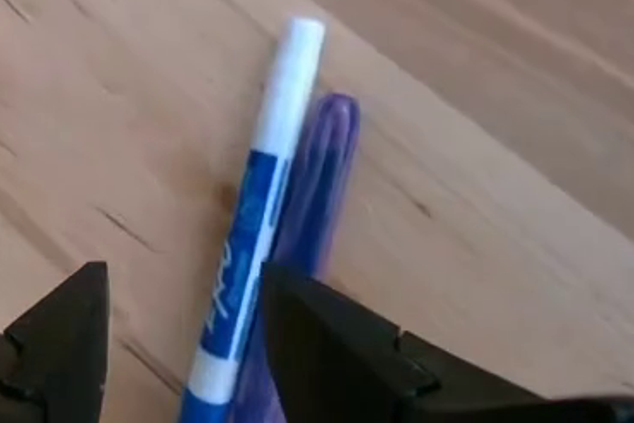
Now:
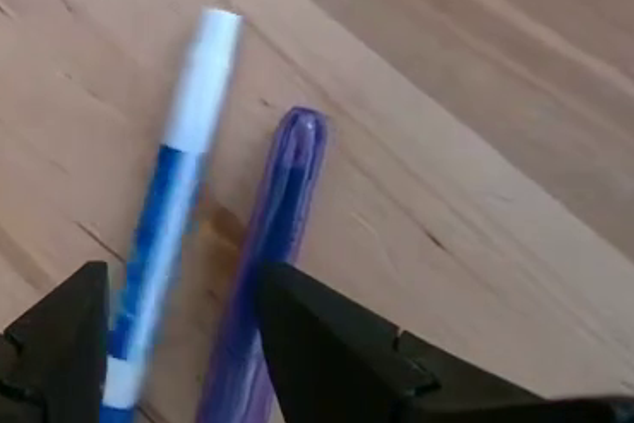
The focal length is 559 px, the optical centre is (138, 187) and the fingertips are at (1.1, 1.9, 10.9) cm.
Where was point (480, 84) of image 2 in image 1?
[468, 69]
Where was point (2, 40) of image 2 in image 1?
[21, 42]
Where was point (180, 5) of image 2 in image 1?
[184, 4]
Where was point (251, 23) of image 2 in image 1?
[248, 16]
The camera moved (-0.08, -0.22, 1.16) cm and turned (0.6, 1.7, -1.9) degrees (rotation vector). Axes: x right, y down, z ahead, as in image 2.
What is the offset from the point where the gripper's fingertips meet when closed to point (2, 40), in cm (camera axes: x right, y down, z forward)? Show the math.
In image 1: (21, 42)
Lens distortion: small
Without the rotation = (21, 42) rotated by (-0.6, -1.7, 1.9) degrees = (9, 43)
Shift in x = 9 - 2 = 7 px, too small to triangulate
Depth by eye ≈ 13.9 cm
Right of the camera = (x - centre x) · depth / focal length = (2 - 138) · 13.9 / 559 = -3.4 cm
Down from the camera = (y - centre y) · depth / focal length = (40 - 187) · 13.9 / 559 = -3.7 cm
Offset = (right, down, depth) - fingertips = (-3.4, -3.7, 13.9) - (1.1, 1.9, 10.9) = (-4.5, -5.6, 3.0) cm
Between the fingers? no
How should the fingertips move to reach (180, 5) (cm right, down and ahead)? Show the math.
In image 1: (184, 4)
Lens distortion: small
Without the rotation = (184, 4) rotated by (-0.6, -1.7, 1.9) degrees = (173, 12)
Shift in x = 173 - 180 = -7 px, too small to triangulate
Depth by eye ≈ 12.4 cm
Right of the camera = (x - centre x) · depth / focal length = (180 - 138) · 12.4 / 559 = 0.9 cm
Down from the camera = (y - centre y) · depth / focal length = (5 - 187) · 12.4 / 559 = -4.0 cm
Offset = (right, down, depth) - fingertips = (0.9, -4.0, 12.4) - (1.1, 1.9, 10.9) = (-0.2, -5.9, 1.5) cm
Between the fingers? no
